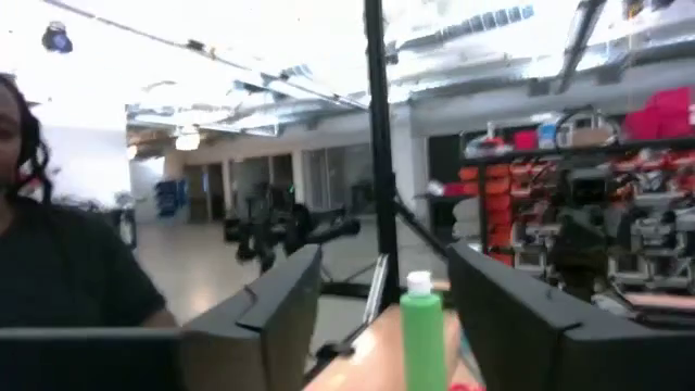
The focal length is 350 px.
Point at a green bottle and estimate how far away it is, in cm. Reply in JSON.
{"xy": [420, 302], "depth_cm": 41.2}
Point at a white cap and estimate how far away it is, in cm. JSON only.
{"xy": [418, 277], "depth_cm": 42.7}
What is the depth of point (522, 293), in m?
0.07
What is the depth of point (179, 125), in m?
4.72
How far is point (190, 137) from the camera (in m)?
4.81
